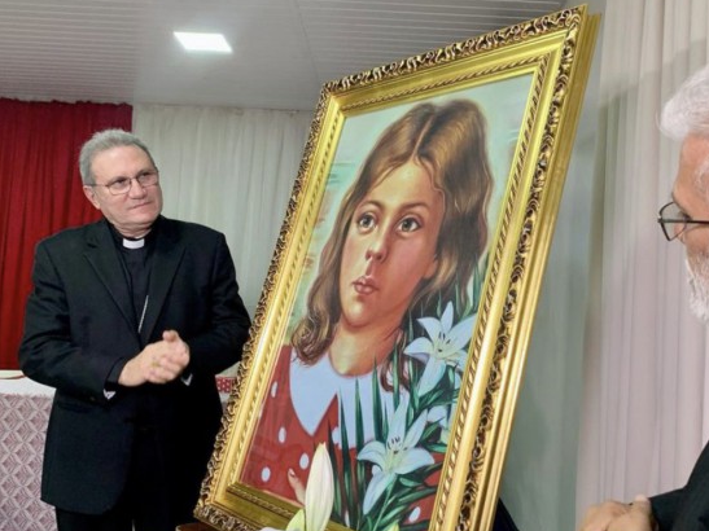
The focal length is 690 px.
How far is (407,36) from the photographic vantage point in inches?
180

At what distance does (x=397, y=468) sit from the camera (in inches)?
52.6

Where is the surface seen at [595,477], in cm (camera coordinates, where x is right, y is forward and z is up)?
(88, 243, -77)

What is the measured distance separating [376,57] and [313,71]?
0.72 meters

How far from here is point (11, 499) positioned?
3458 millimetres

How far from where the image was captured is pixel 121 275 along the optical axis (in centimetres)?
202

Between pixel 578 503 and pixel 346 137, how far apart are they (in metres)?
1.69

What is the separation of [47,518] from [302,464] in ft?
8.12

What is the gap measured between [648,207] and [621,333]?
456 mm

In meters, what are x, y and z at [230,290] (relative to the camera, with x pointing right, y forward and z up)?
(-0.38, 2.15, -0.08)

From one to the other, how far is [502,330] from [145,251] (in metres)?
1.22

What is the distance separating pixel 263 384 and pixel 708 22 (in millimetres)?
1462

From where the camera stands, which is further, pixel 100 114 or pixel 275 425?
pixel 100 114

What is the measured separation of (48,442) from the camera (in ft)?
6.61

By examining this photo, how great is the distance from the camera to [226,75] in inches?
230

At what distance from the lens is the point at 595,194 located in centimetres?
268

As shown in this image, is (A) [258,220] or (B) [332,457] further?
(A) [258,220]

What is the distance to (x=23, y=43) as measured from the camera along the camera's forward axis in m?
5.25

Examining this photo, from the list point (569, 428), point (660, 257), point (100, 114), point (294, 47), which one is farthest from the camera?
point (100, 114)

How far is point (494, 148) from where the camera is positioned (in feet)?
4.75

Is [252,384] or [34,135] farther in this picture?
[34,135]

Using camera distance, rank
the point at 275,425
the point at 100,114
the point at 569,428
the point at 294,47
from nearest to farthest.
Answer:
1. the point at 275,425
2. the point at 569,428
3. the point at 294,47
4. the point at 100,114

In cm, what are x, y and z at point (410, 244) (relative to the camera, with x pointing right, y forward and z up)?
(12, 153, 5)
